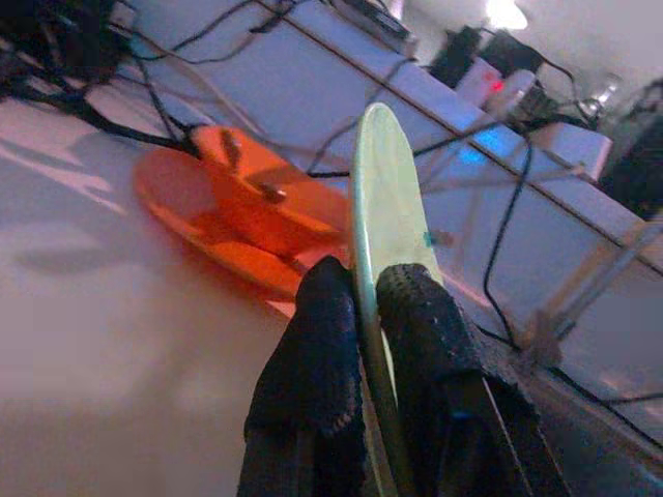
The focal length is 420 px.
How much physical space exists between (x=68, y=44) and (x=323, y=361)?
515 millimetres

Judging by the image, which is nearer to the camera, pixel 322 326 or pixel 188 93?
pixel 322 326

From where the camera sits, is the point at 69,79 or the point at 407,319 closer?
the point at 407,319

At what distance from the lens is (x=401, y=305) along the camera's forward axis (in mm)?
79

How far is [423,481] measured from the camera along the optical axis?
6.5cm

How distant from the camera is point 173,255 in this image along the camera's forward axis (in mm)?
266

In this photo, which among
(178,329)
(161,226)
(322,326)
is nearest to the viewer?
(322,326)

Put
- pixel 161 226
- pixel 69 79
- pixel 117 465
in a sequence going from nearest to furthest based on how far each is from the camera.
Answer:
pixel 117 465 < pixel 161 226 < pixel 69 79

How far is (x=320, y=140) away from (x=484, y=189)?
0.224 meters

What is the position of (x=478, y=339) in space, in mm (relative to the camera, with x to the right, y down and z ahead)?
(24, 15, 69)

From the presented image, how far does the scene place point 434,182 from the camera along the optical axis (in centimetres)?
54.7

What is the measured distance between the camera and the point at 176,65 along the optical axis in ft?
1.747

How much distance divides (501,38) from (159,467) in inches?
23.02

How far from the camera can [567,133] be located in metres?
0.484

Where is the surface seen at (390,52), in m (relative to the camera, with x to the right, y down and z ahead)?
(0.066, -0.242, 0.507)

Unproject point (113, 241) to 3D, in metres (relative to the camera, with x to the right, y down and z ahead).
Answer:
(-0.133, -0.005, 0.247)

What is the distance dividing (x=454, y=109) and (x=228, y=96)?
29.0 centimetres

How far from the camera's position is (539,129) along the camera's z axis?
50.8 cm

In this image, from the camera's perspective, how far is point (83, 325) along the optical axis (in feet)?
0.604

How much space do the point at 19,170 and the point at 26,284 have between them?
0.114 metres

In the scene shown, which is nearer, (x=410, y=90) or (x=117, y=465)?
(x=117, y=465)

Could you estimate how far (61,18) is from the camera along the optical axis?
16.79 inches

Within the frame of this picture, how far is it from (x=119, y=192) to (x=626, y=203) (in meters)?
0.575
